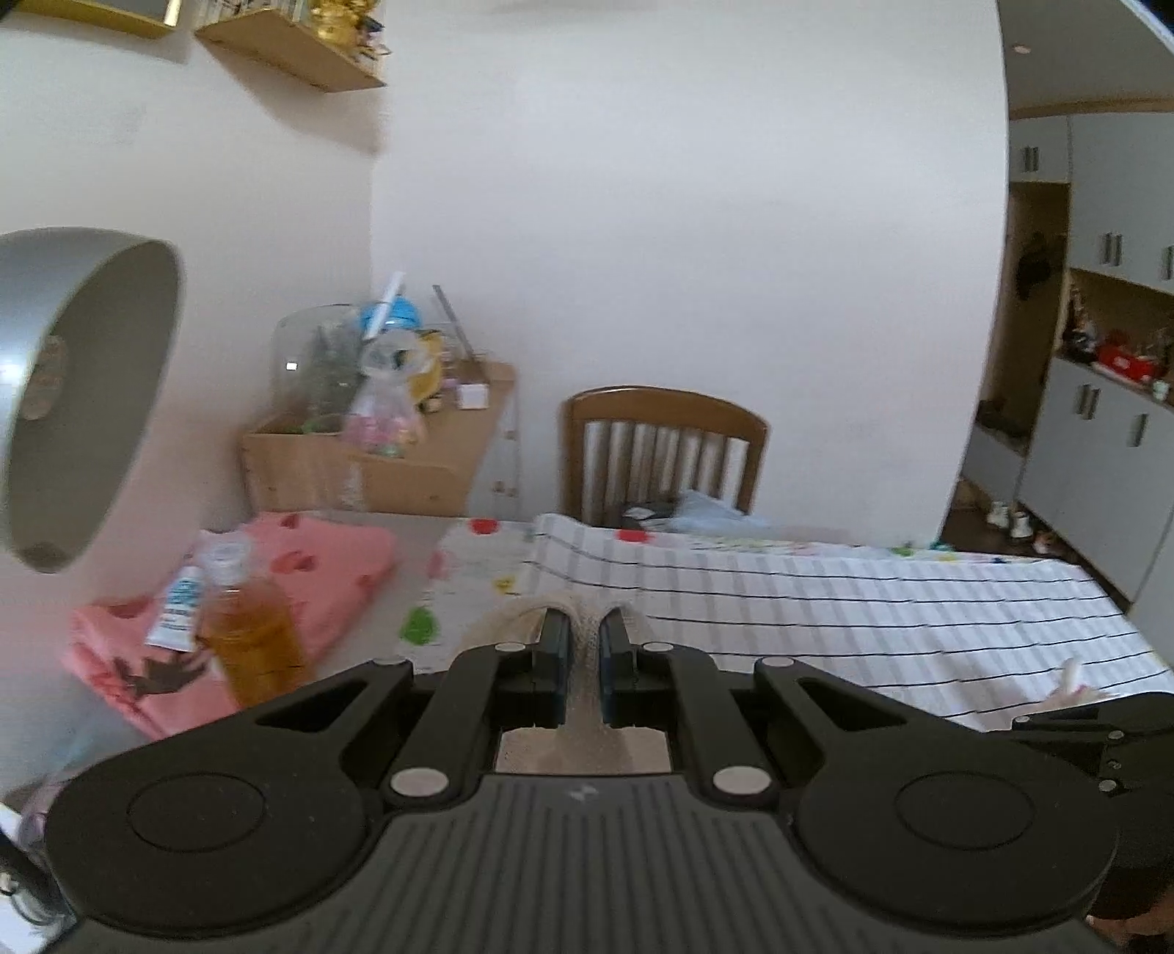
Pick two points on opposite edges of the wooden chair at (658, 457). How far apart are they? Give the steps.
Actual size ≈ 47.6 cm
Endpoints: (561, 455), (763, 460)
Size in the image = √((763 − 561)² + (460 − 455)²) = 202 px
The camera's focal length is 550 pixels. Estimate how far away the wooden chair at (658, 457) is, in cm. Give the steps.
Depth = focal length × actual size / size in the image = 550 × 47.6 / 202 = 129.6 cm
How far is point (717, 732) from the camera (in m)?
0.072
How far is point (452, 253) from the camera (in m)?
1.176
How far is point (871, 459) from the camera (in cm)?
137.7
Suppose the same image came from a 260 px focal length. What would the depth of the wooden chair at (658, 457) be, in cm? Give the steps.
Depth = focal length × actual size / size in the image = 260 × 47.6 / 202 = 61.3 cm
